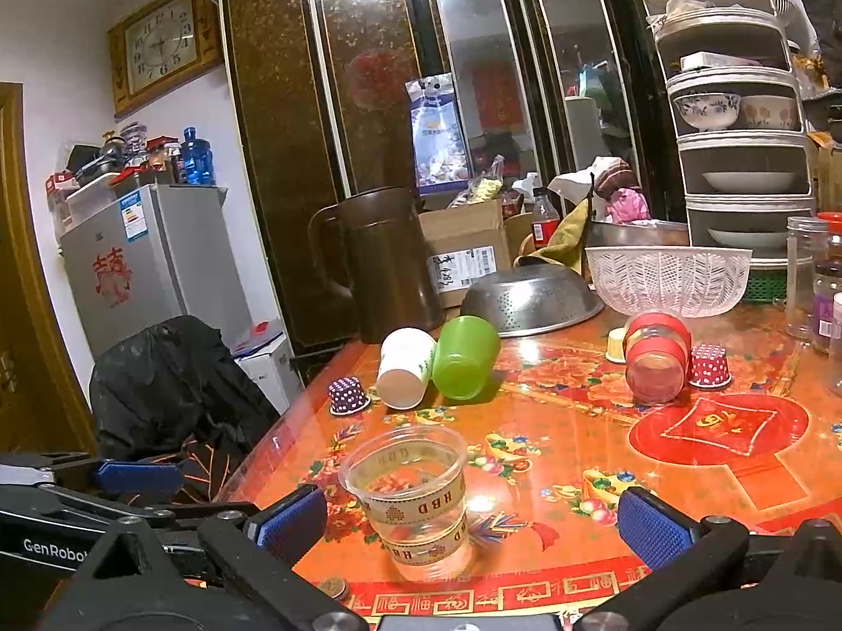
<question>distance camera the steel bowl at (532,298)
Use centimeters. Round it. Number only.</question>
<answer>68</answer>
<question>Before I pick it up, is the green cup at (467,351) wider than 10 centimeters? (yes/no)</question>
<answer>No.</answer>
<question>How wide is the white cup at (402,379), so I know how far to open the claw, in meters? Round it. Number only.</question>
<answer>0.06</answer>
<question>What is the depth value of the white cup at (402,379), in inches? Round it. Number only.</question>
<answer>19</answer>
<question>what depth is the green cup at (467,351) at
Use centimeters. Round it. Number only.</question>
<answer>48</answer>
